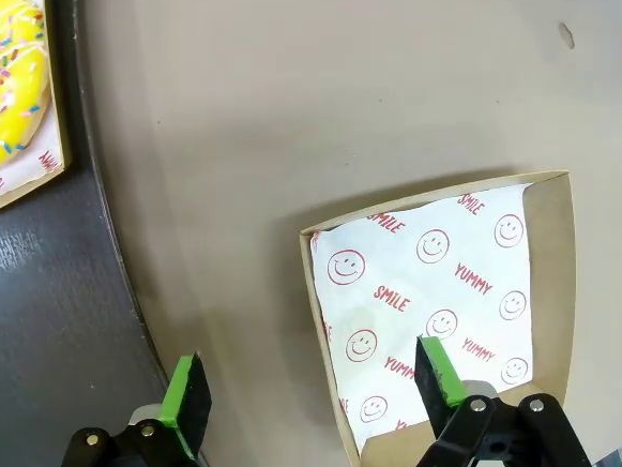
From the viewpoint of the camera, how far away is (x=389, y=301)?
0.190m

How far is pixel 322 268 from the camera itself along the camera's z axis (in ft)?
0.602

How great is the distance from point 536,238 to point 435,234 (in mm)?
62

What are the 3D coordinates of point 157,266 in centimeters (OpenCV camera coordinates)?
(-7.5, 1.6, 17.9)

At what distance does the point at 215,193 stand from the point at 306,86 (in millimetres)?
65

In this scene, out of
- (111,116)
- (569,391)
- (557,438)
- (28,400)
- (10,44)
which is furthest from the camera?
(569,391)

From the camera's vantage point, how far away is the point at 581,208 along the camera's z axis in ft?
0.623

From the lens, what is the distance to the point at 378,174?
17.8 centimetres

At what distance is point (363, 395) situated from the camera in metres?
0.199

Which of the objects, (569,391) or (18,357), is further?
(569,391)

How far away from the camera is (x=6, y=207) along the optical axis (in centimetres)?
16.3

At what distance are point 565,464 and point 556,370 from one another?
16.0 centimetres

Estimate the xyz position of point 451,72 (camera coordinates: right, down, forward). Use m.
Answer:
(0.069, -0.080, 0.171)

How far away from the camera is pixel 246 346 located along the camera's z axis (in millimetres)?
190

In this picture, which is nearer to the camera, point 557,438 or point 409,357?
point 557,438

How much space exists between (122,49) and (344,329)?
0.178 meters

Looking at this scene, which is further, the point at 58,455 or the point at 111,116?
the point at 58,455

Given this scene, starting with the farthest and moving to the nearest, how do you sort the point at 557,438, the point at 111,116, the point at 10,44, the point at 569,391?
the point at 569,391 > the point at 111,116 > the point at 10,44 > the point at 557,438

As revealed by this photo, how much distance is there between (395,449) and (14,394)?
243 mm

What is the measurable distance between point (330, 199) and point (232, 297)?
0.066 m

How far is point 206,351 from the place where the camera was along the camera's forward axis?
0.189 m

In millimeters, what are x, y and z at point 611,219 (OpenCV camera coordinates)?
(190, -9, 193)

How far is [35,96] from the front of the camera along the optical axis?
13.0cm
